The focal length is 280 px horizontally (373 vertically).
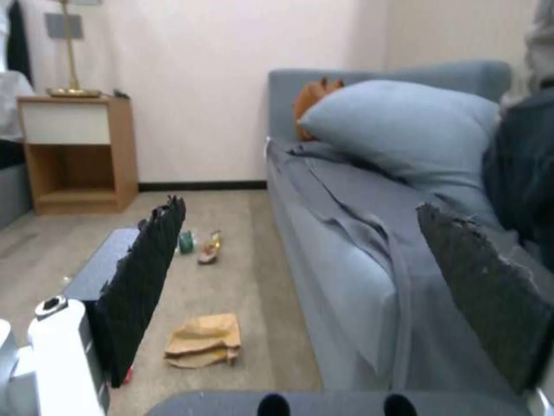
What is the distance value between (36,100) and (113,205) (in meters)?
0.478

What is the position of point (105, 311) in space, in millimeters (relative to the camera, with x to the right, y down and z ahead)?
(-42, 19, 67)

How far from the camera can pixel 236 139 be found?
181.3 cm

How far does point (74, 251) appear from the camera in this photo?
1.120 meters

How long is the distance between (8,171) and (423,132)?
174.0 cm

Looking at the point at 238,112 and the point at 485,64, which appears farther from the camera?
the point at 238,112

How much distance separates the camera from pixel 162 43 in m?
1.641

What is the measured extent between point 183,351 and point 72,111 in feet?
3.826

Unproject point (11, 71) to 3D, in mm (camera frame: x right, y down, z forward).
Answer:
(-1336, -515, 1405)

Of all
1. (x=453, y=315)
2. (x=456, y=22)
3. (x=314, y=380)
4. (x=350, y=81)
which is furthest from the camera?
(x=350, y=81)

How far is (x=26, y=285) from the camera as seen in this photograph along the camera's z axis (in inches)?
36.19

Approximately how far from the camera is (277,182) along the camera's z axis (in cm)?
108.3

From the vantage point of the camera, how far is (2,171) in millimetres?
1278

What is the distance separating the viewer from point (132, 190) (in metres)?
1.649

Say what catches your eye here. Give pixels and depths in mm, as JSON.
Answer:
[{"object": "paper bag", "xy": [202, 341], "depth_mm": 687}]

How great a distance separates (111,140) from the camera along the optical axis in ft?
4.575

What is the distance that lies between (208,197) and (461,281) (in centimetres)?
170.5

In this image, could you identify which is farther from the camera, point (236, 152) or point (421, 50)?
point (236, 152)
